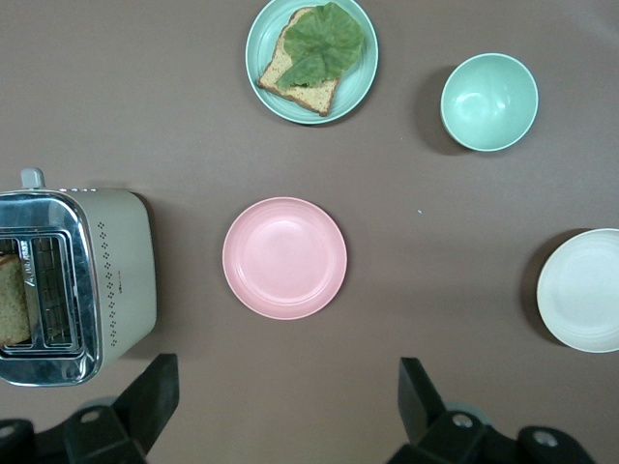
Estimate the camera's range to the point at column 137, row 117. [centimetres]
60.3 cm.
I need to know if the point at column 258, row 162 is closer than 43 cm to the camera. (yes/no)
No.
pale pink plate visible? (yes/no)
Yes.
